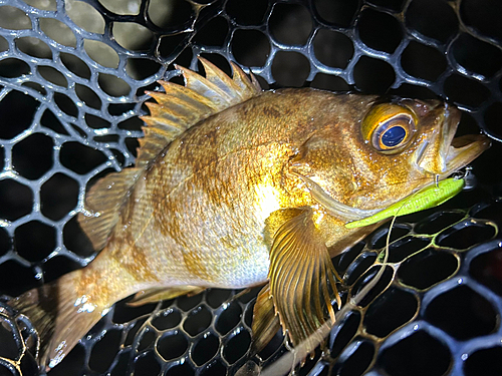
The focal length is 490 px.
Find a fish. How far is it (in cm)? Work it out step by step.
Pixel: (246, 203)
Opposite edges: (9, 303), (459, 110)
Apparent size = sqrt((459 - 9)**2 + (303 - 110)**2) = 490 px
Real size ~ 20.0 cm
Distance = focal length * real size / apparent size = 490 * 20.0 / 490 = 20.0 cm
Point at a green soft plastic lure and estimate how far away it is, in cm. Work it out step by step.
Pixel: (416, 202)
Opposite edges: (347, 228), (464, 182)
Apparent size = sqrt((464 - 347)**2 + (228 - 182)**2) = 126 px
Real size ~ 4.6 cm
Distance = focal length * real size / apparent size = 490 * 4.6 / 126 = 17.9 cm
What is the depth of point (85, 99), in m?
0.248
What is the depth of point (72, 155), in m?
0.257
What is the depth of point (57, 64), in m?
0.236
